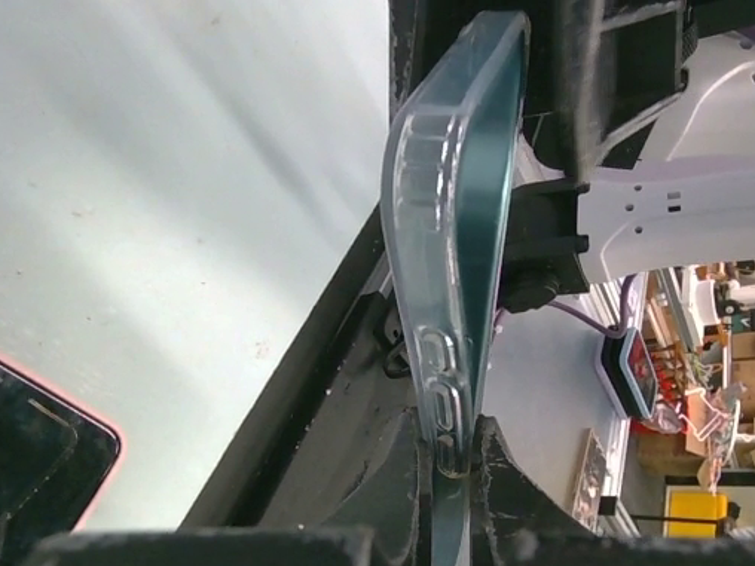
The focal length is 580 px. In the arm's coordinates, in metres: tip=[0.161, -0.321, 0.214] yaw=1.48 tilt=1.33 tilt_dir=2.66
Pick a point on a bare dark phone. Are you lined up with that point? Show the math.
Bare dark phone: at (46, 453)
Spot straight below the gripper: (83, 458)
Error right in the picture ≈ -0.015 m
Error up in the picture ≈ 0.002 m
Picture right, in the arm's axes = (cos(yaw), sin(yaw)) = (cos(1.48), sin(1.48)) = (0.091, 0.996)
Picture up, in the arm's axes = (-sin(yaw), cos(yaw)) = (-0.996, 0.091)
Move = error right × picture right + error up × picture up = -0.015 × (0.091, 0.996) + 0.002 × (-0.996, 0.091) = (-0.003, -0.015) m
New position = tip + move = (0.161, -0.321) + (-0.003, -0.015) = (0.158, -0.336) m
Length of the move = √((-0.003)² + (-0.015)²) = 0.015 m
Lined up (within 0.02 m)? 0.015 < 0.02, so yes
